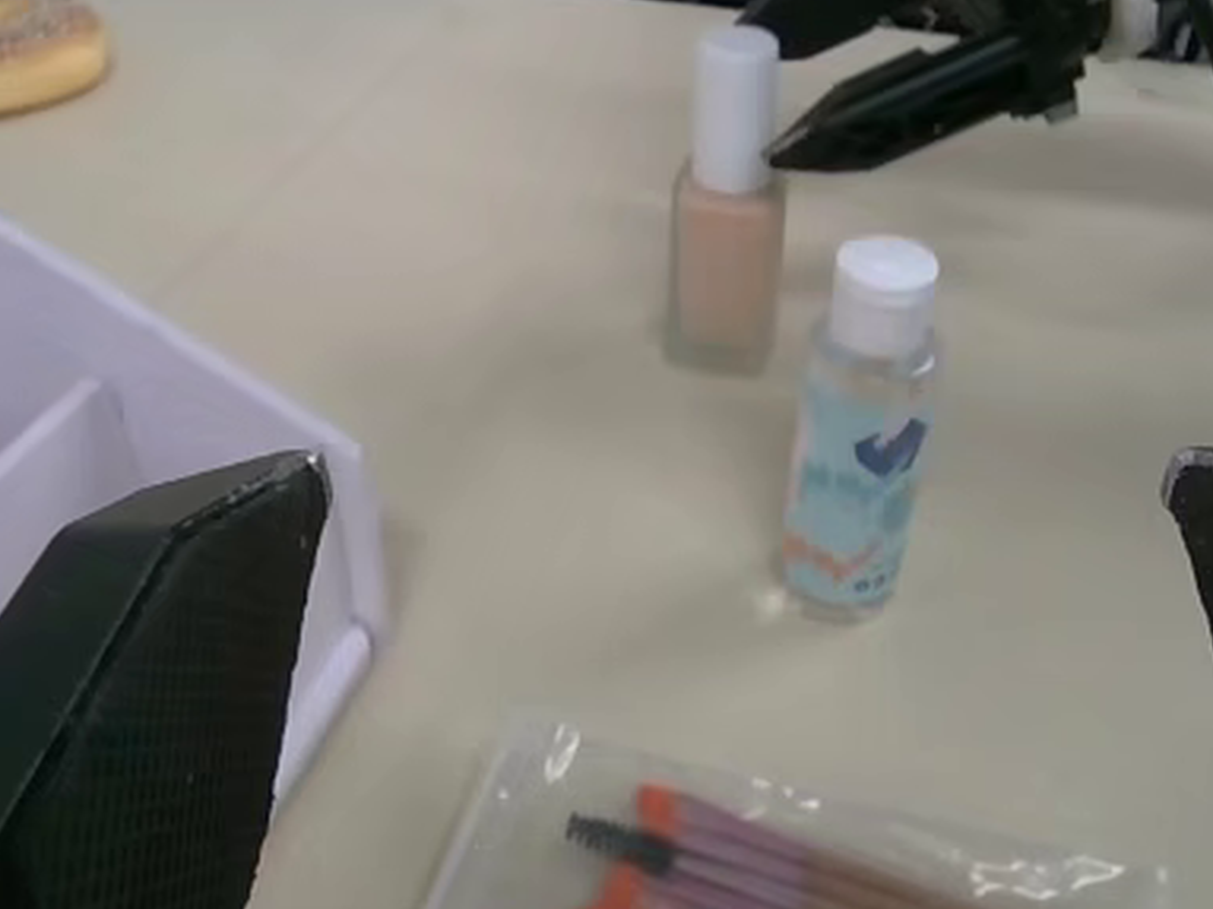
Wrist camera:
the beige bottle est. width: 3.3 centimetres.
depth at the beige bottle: 37.7 centimetres.
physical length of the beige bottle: 11.1 centimetres.
